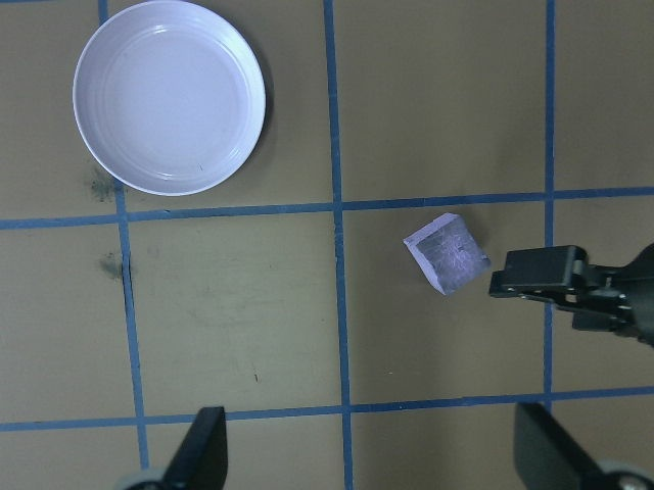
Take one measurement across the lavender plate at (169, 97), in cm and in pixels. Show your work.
True span ≈ 19.8 cm
Edge pixels: (73, 98), (265, 98)
Apparent span = 265 - 73 = 192 px
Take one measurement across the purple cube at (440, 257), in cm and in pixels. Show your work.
True span ≈ 6.5 cm
Edge pixels: (422, 270), (472, 237)
Apparent span = √((472 - 422)² + (270 - 237)²) = 60 px
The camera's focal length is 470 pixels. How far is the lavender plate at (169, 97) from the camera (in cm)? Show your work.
Distance = focal length × true span / apparent span = 470 × 19.8 / 192 = 48.5 cm
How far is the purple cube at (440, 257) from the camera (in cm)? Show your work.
Distance = focal length × true span / apparent span = 470 × 6.5 / 60 = 50.9 cm
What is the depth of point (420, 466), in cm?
56.5
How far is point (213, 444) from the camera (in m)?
0.129
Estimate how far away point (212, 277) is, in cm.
53.4
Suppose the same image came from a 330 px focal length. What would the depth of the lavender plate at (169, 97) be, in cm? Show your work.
Distance = focal length × true span / apparent span = 330 × 19.8 / 192 = 34.0 cm
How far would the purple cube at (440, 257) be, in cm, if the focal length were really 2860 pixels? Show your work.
Distance = focal length × true span / apparent span = 2860 × 6.5 / 60 = 309.8 cm
